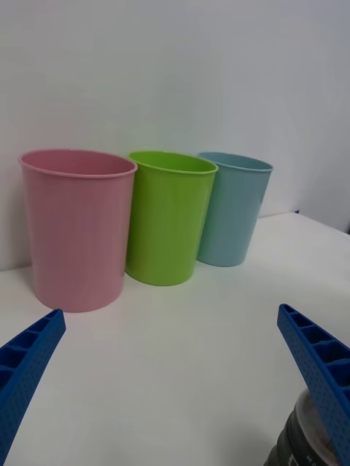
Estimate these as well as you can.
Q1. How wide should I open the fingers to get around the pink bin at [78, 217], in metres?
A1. I'd say 0.143 m.

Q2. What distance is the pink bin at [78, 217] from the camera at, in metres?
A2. Approximately 0.379 m.

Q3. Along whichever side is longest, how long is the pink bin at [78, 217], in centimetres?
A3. Around 26.5 cm, longest side.

